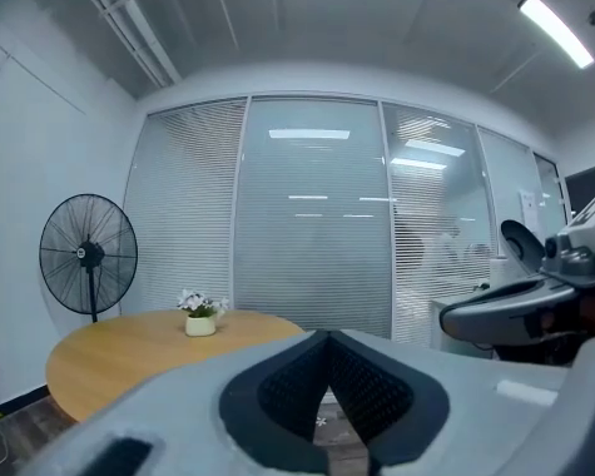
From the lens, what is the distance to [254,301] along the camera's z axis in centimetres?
121.2

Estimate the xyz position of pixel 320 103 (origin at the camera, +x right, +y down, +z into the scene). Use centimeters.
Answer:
(15.4, -109.9, 134.1)

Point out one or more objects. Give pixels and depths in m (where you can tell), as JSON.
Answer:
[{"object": "small flower pot", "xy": [199, 316], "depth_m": 0.720}, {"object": "standing fan", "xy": [88, 254]}]

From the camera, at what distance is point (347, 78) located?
53.43 inches

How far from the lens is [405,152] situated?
4.141 feet

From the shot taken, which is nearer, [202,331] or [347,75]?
[202,331]

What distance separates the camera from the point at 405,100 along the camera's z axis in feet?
4.30

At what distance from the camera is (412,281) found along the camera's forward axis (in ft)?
3.82

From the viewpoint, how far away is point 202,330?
2.307 ft

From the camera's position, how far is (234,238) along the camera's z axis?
49.62 inches

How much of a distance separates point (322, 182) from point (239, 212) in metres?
0.60

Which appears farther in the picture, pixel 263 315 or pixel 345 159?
pixel 345 159

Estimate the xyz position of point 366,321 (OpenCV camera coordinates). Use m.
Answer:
(0.455, 0.571, 1.159)

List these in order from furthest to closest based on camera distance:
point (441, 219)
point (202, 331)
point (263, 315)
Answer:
point (441, 219)
point (263, 315)
point (202, 331)

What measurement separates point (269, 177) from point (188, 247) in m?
0.75

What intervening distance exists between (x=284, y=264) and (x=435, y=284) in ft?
3.64

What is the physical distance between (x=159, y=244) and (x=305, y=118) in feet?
4.78

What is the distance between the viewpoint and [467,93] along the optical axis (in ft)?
4.24
